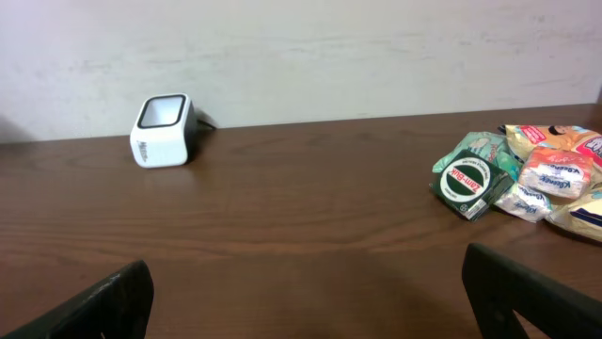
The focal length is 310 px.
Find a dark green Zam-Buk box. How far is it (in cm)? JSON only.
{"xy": [471, 184], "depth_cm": 33.6}
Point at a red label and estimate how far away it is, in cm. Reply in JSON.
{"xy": [533, 135], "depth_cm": 36.8}
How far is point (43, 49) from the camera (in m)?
0.557
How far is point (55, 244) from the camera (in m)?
0.363
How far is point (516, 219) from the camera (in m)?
0.337
